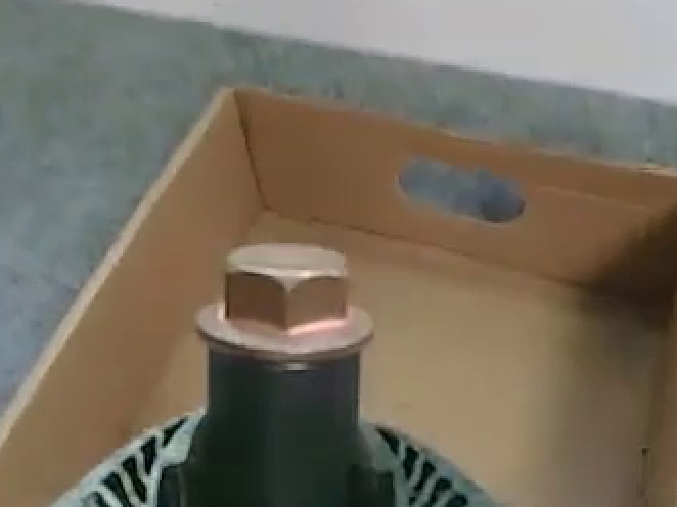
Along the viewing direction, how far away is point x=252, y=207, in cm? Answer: 37.8 cm.
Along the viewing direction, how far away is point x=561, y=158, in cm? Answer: 31.1 cm.
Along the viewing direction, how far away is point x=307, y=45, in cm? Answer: 48.4 cm.
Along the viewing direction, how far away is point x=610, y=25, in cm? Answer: 40.7 cm.
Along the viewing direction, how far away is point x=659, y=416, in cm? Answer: 30.4 cm.
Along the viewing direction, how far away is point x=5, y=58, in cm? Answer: 49.5 cm.
